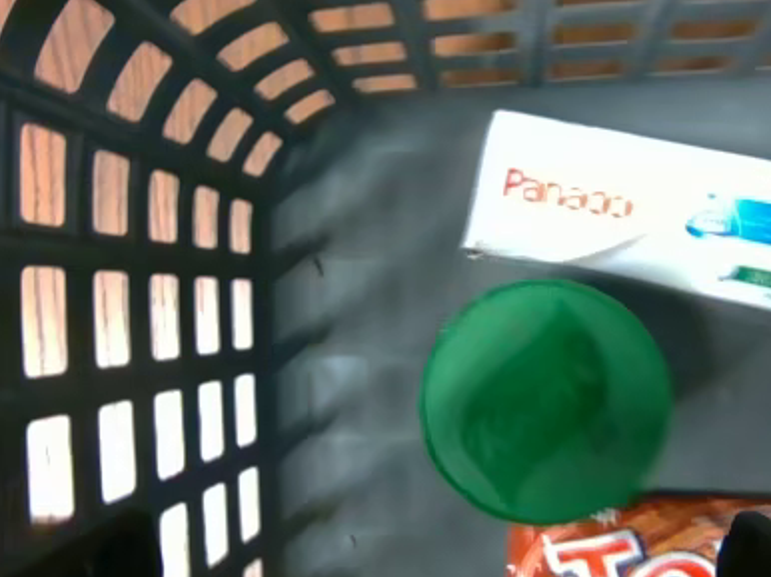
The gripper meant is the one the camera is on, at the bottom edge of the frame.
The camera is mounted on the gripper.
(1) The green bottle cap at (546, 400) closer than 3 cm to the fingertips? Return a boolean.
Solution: false
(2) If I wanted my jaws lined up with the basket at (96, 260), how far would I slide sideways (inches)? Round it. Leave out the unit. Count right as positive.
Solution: -3
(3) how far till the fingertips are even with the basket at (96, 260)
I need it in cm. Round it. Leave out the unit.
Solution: 8
